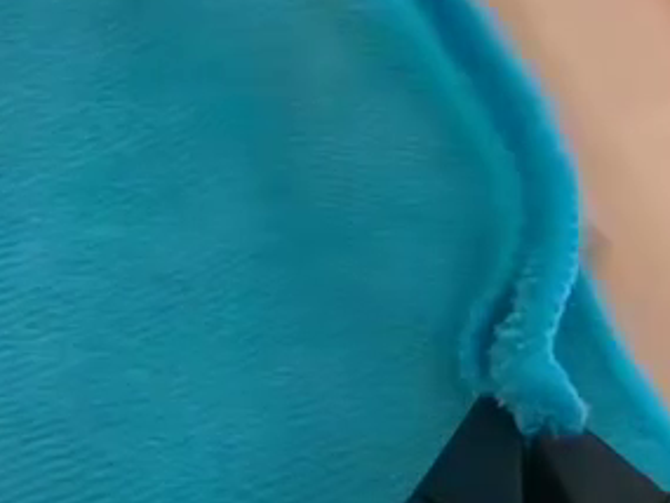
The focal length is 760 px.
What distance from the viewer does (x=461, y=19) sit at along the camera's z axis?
148mm

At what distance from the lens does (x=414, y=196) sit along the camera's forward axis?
5.41 inches

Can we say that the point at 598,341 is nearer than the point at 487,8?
Yes

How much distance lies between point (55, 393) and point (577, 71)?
0.382 ft

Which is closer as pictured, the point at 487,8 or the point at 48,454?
the point at 48,454

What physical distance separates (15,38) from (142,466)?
87 millimetres

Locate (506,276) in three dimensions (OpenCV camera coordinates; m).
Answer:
(0.029, 0.004, 0.127)

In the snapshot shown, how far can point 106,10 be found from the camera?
0.159m

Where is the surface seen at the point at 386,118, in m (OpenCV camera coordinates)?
(0.010, -0.024, 0.143)

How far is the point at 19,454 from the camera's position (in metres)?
0.132

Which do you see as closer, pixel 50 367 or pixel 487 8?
pixel 50 367

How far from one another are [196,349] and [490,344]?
0.051 meters

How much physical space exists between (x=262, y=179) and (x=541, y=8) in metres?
0.073

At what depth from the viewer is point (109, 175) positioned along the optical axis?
15.0 centimetres

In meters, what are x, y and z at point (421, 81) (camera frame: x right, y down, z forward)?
(0.017, -0.032, 0.144)

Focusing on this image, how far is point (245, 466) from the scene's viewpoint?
12.7cm

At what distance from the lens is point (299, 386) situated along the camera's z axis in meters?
0.131

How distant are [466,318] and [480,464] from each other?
50 millimetres

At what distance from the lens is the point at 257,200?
144 millimetres

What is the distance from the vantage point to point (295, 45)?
0.151 metres
